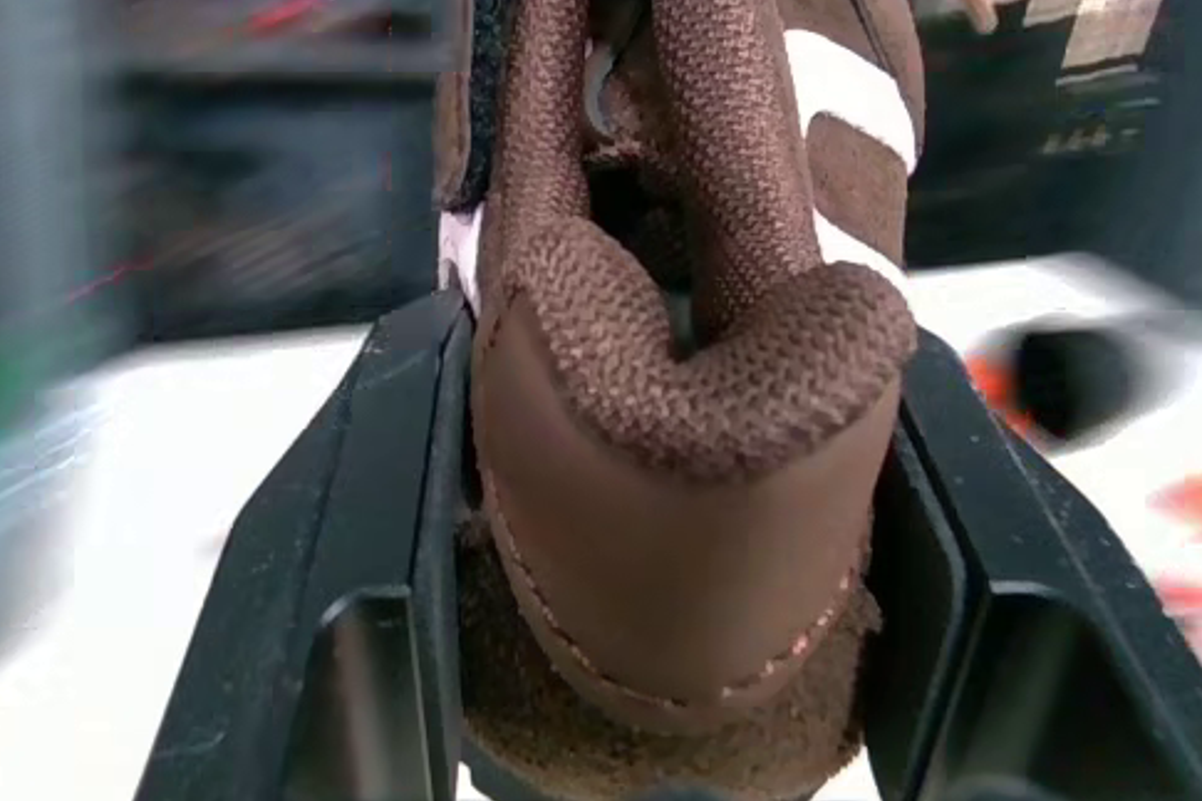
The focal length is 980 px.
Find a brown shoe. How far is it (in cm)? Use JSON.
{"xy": [702, 145], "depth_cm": 7.5}
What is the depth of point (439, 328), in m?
0.08
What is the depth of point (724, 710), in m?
0.07
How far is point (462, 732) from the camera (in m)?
0.07
